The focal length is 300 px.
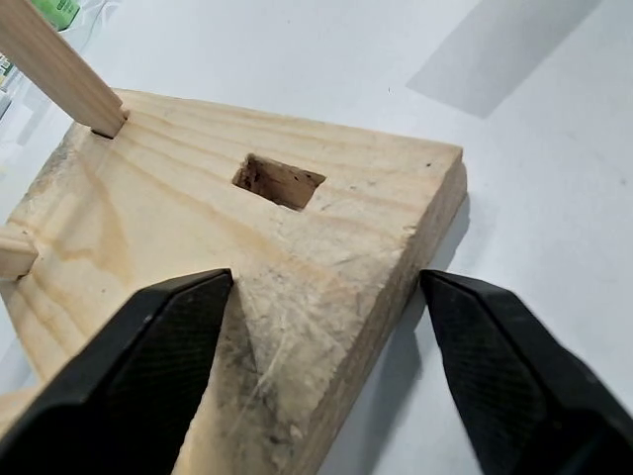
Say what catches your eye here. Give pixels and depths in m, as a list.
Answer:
- seat board (326,247): 0.091 m

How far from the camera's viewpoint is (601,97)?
104mm

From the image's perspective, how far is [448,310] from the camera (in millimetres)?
78

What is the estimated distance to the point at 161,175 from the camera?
0.463 ft

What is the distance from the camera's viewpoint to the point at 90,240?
0.145m

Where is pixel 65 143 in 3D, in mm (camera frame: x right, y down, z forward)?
(-171, -76, 199)

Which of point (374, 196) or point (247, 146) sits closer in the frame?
point (374, 196)

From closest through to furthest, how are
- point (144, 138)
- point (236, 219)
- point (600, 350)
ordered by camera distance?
point (600, 350) < point (236, 219) < point (144, 138)

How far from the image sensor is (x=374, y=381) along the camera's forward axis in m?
0.099

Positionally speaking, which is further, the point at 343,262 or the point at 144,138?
the point at 144,138

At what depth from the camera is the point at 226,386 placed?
0.086 meters

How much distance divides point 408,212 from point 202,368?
72mm

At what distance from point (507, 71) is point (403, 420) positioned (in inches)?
5.50

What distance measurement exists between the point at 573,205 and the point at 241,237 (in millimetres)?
110

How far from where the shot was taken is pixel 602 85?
0.347ft

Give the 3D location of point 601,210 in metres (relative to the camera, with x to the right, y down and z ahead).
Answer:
(0.086, -0.015, 0.092)

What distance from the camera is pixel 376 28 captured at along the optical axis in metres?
0.163

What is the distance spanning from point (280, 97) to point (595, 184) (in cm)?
15.9
